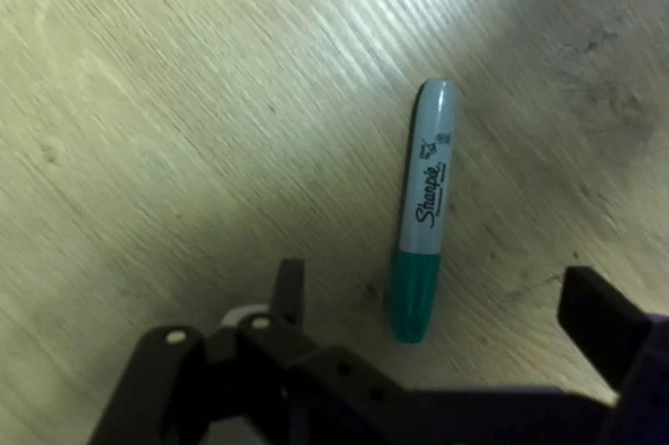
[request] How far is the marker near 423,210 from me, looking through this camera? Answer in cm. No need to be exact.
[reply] 24
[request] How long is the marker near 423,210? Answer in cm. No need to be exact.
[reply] 13
